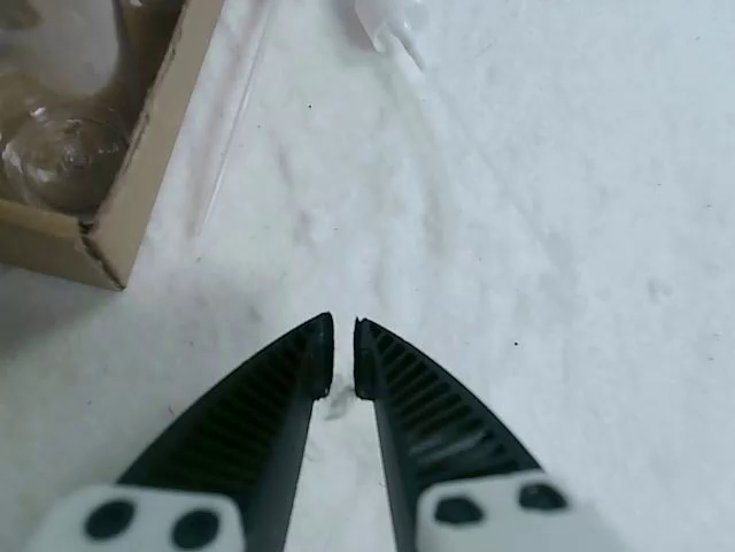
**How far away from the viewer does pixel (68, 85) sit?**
17.9cm.

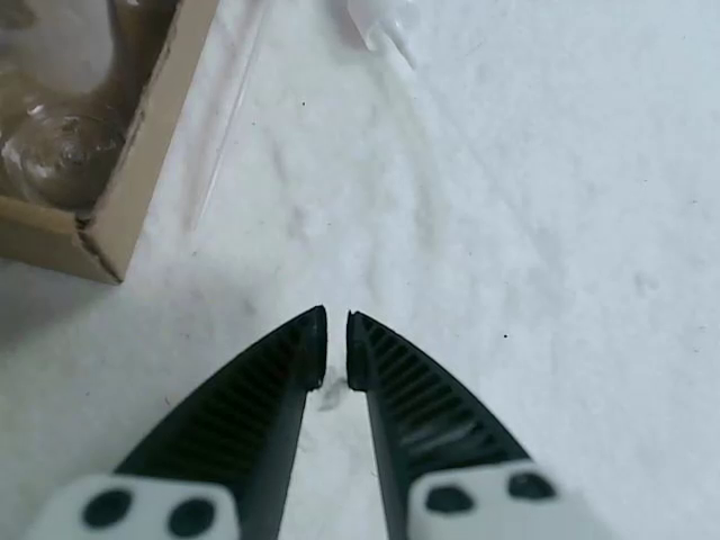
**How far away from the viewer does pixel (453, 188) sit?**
22.8cm.

